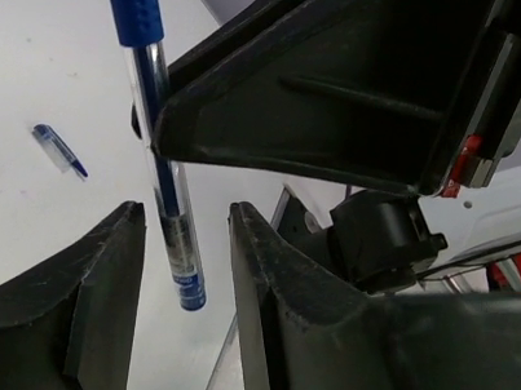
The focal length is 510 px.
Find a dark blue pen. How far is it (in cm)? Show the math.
Pixel: (48, 137)
Endpoints: (36, 125), (82, 177)
Size in the image = sqrt((82 - 36)^2 + (177 - 125)^2) = 69 px
Physical size ≈ 5.0 cm
Distance from the camera = focal length * physical size / size in the image = 510 * 5.0 / 69 = 37.0 cm
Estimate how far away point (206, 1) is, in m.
0.658
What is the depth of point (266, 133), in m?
0.129
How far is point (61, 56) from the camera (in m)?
0.411
